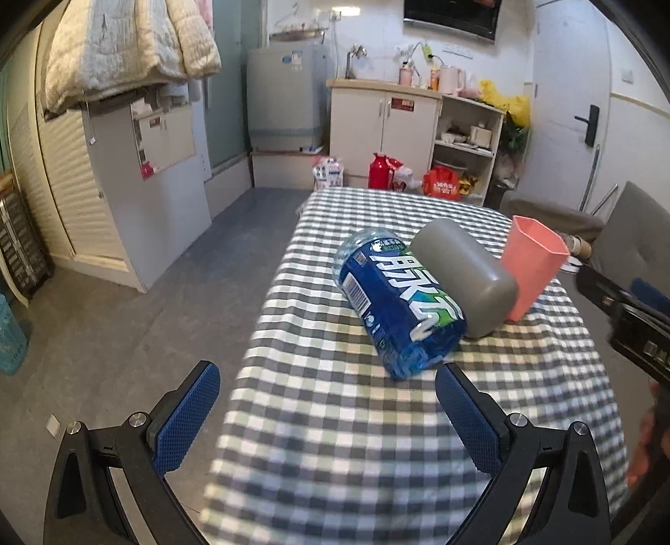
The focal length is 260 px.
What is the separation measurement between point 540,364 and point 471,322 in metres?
0.102

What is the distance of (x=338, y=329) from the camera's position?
8.71 inches

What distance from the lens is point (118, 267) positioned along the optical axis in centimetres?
91.0

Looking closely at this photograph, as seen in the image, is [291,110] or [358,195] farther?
[291,110]

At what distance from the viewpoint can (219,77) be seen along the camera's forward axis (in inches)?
45.60

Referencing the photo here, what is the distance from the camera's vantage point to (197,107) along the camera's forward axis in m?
1.056

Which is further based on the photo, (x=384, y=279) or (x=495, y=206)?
(x=495, y=206)

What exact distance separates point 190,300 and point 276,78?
57.81 inches

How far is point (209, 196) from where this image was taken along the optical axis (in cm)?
139.9

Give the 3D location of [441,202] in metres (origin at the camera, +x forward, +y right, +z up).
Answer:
(0.457, 0.201, 0.134)

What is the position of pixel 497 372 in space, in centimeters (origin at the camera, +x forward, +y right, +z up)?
(18.6, 14.4, -8.5)

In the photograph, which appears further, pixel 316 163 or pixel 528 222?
pixel 316 163

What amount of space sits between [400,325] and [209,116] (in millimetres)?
1614

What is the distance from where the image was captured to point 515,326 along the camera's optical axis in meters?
0.227

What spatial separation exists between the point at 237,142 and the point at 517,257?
1.865 m

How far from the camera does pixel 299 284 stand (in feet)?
0.864

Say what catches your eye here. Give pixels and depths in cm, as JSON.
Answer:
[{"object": "blue labelled bottle", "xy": [399, 304], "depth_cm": 16.1}]

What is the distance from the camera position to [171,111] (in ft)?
2.874
